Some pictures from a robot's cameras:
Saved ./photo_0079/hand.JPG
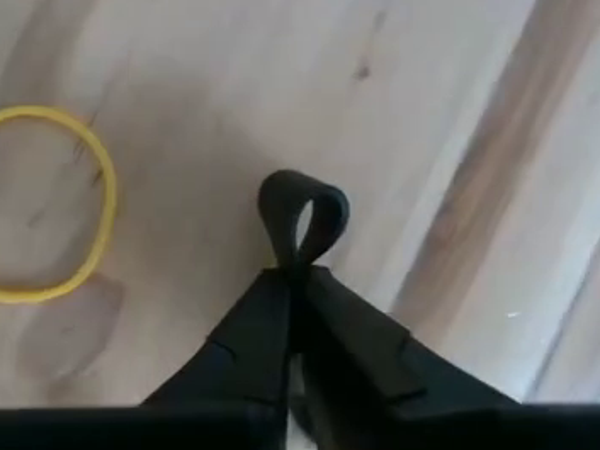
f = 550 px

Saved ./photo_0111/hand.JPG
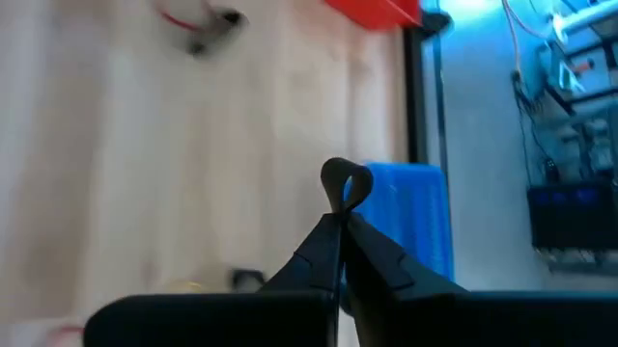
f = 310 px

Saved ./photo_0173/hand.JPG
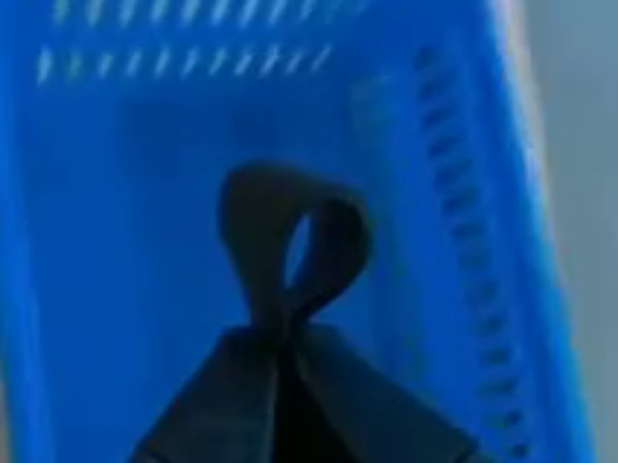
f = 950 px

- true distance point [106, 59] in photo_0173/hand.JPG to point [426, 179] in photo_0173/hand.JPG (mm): 80
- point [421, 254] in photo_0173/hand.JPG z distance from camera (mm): 232
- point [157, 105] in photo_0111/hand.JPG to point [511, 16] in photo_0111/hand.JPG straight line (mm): 3372
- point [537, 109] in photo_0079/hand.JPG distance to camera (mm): 135
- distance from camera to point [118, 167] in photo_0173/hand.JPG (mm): 226
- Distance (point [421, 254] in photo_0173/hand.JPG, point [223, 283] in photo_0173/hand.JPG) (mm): 48
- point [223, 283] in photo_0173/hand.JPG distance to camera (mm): 233
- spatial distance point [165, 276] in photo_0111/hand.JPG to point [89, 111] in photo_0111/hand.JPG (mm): 131
